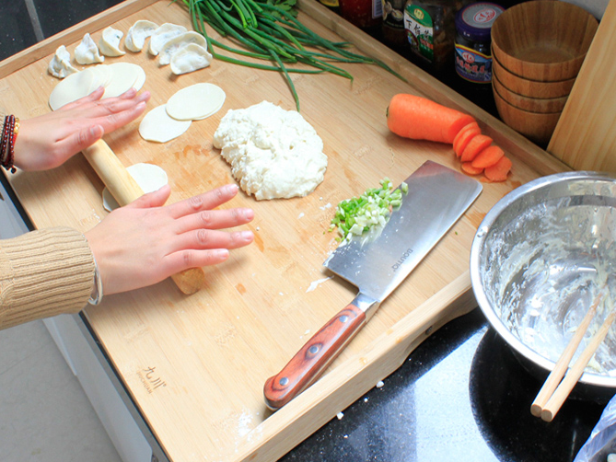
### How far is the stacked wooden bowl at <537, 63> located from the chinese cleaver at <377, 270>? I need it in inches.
About 10.6 inches

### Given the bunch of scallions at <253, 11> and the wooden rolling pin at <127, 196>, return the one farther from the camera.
The bunch of scallions

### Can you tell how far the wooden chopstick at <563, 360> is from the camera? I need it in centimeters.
About 81.5 centimeters

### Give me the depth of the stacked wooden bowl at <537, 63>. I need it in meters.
About 0.994 meters

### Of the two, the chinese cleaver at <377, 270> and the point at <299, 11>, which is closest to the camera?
The chinese cleaver at <377, 270>

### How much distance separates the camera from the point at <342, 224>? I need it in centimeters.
About 102.5 centimeters

